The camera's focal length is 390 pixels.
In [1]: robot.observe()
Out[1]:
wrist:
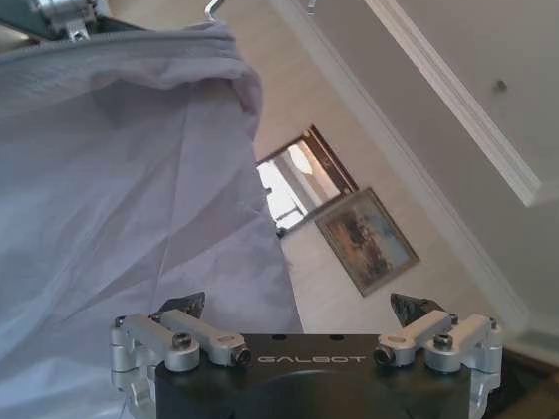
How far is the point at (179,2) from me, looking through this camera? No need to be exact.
Approximately 4.0 m.
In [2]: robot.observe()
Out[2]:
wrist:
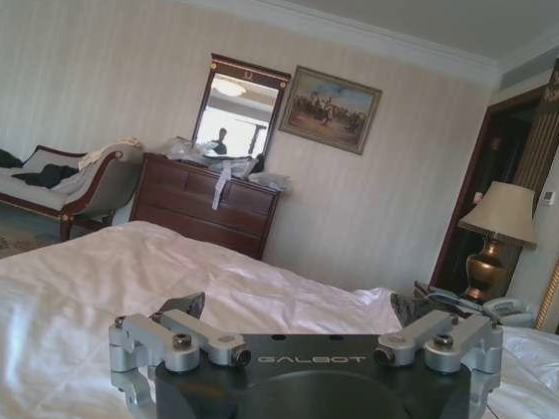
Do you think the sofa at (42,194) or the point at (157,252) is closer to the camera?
The point at (157,252).
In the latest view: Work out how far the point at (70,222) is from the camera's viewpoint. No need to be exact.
Approximately 3.0 m.
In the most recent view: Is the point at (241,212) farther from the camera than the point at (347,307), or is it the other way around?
The point at (241,212).
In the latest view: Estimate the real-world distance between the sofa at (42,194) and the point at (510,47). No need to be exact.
Approximately 3.9 m.
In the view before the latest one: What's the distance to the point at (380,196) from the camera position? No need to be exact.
Approximately 3.6 m.
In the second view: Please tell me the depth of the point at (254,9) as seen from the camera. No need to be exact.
Approximately 3.6 m.
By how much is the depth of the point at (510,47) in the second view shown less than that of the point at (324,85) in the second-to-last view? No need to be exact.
0.7 m.
